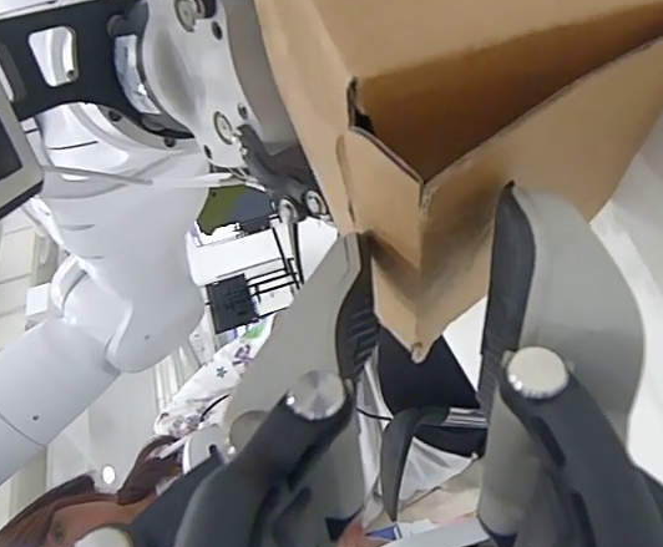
Work out how far the spot at pixel 522,449 is from the camera's viewpoint. (Unit: centimeters) Roughly is fine. Spell it out.
Eight centimetres.
Can you tell how far the spot at pixel 193,114 is from the camera in centimeters? Roughly is fine. Spell it out.
Twenty-one centimetres.
How far is the spot at pixel 9,268 from where the picture was taken in centimeters? Roughly is fine. Spell it out.
Six hundred fifty-three centimetres.
closest to cam between the spot at pixel 284,187 and the spot at pixel 576,79?
The spot at pixel 576,79.
